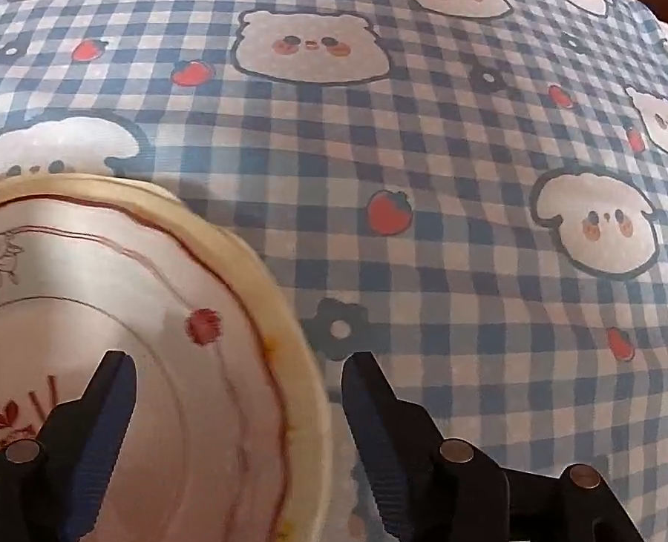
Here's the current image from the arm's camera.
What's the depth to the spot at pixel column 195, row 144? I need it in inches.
Approx. 8.7 inches
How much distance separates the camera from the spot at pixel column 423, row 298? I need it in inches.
Approx. 8.4 inches
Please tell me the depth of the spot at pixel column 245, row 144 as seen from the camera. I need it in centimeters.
Approx. 22.5 centimeters
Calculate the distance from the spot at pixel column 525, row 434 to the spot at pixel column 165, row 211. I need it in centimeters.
Approx. 18.8 centimeters
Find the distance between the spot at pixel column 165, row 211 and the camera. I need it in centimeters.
Approx. 15.5 centimeters
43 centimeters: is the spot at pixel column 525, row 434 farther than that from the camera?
No
